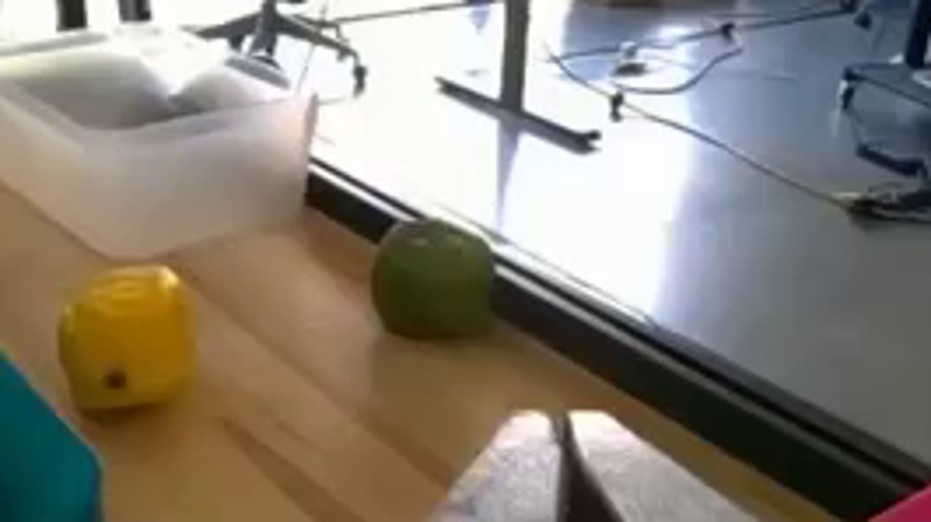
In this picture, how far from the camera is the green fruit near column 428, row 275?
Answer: Somewhere near 18.2 in.
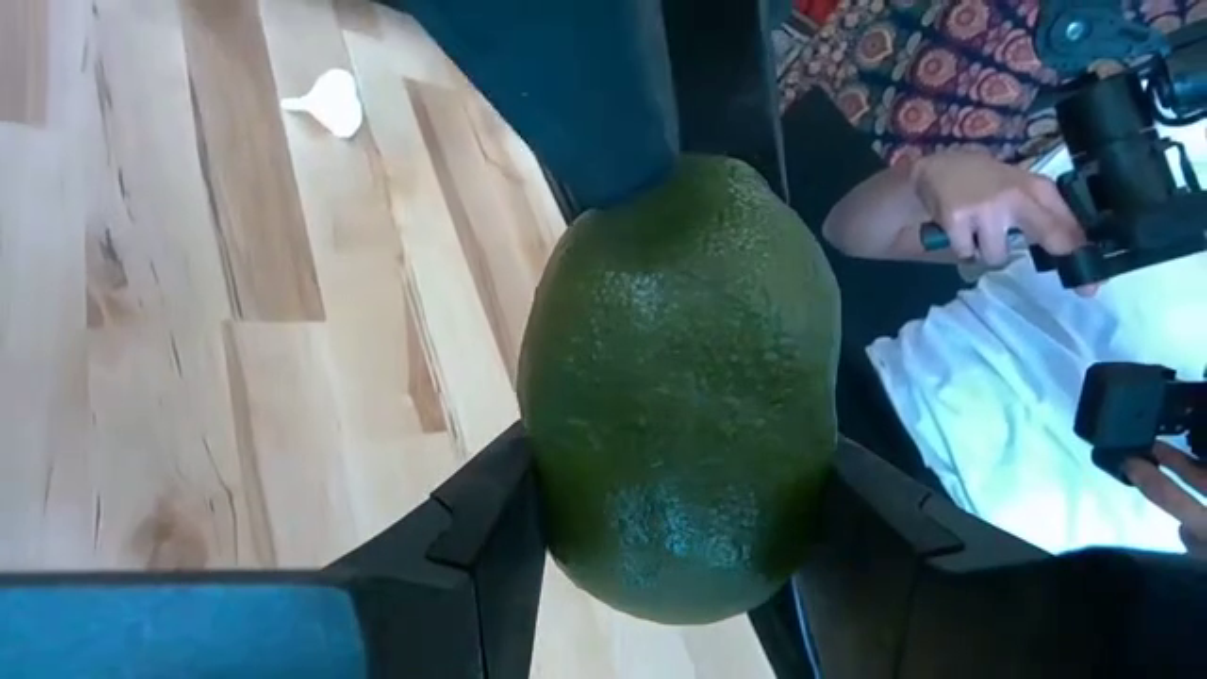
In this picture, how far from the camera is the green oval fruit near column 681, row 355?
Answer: Somewhere near 3.1 in.
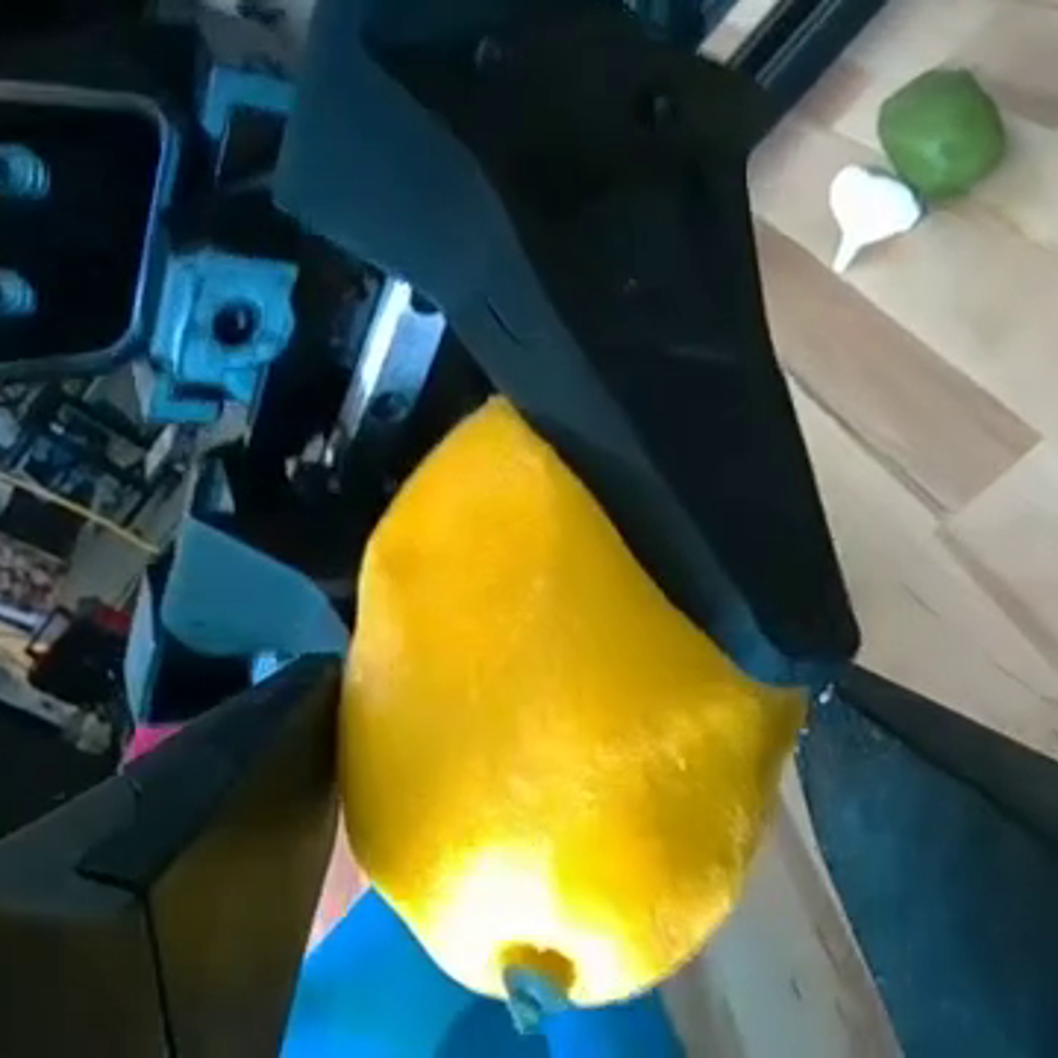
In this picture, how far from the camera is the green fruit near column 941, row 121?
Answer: Somewhere near 14.1 in.
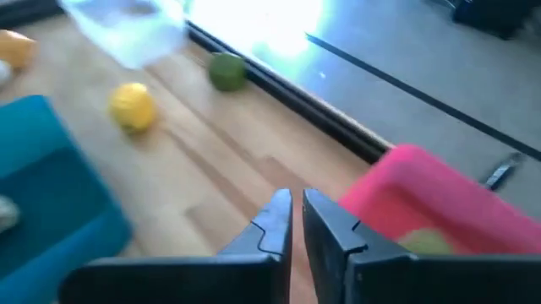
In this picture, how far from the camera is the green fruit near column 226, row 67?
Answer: Somewhere near 14.1 in.
